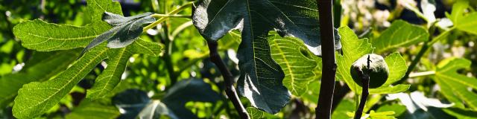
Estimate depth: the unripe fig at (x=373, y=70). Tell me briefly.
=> I'd estimate 100.0 cm.
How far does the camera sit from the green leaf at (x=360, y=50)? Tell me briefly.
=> Its depth is about 108.7 cm.
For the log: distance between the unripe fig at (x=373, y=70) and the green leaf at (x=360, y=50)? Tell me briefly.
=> My estimate is 9.0 cm.
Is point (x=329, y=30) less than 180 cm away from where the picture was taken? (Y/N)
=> Y
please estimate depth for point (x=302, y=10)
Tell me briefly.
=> Close to 108.2 cm.
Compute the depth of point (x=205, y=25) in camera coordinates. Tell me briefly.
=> 106.1 cm, roughly.
